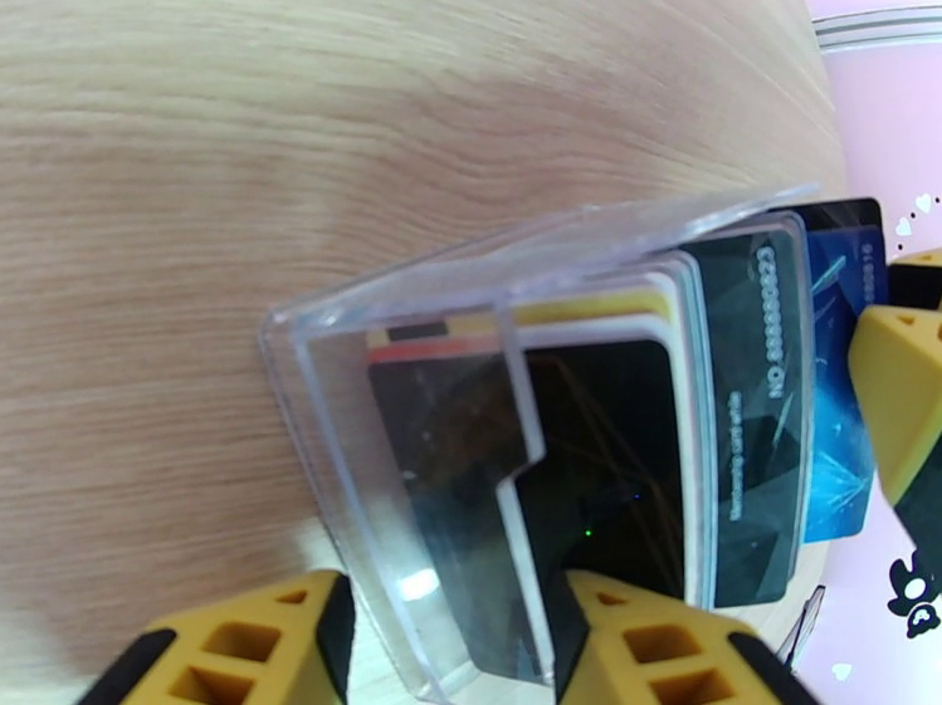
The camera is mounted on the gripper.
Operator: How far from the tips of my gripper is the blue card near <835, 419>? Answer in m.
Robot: 0.095
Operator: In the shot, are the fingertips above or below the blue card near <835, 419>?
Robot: below
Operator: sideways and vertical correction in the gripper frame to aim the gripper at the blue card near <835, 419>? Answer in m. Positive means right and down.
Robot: [0.091, -0.022]
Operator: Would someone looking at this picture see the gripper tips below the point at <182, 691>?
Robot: no
